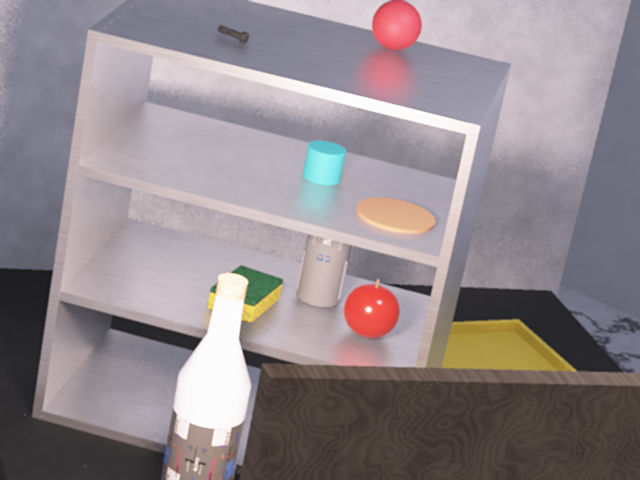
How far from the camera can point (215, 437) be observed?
6.914ft

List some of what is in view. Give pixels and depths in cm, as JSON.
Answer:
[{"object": "bottle", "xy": [211, 396], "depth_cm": 208.8}, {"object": "bolt", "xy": [234, 33], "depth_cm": 224.4}]

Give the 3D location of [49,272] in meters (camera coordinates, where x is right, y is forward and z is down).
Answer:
(-0.362, 2.739, 0.044)

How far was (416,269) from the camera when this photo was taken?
114.87 inches

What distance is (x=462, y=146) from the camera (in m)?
2.855

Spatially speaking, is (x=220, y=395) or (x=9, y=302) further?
(x=9, y=302)

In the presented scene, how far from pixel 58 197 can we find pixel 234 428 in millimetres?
691

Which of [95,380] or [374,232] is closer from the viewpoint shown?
[374,232]

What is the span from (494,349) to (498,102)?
21.63 inches

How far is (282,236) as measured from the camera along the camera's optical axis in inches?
111.45

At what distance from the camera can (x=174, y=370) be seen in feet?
8.253

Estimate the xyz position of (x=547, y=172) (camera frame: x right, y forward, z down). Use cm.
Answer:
(32.4, 291.4, -9.6)

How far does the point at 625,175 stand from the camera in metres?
4.683

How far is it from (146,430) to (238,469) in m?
0.120

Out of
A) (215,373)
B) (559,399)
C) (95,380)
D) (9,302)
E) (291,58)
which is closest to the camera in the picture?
(559,399)

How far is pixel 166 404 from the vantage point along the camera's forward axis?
2.430m

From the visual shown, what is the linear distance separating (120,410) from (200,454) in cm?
30.3

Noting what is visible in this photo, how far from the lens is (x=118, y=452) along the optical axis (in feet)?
7.632
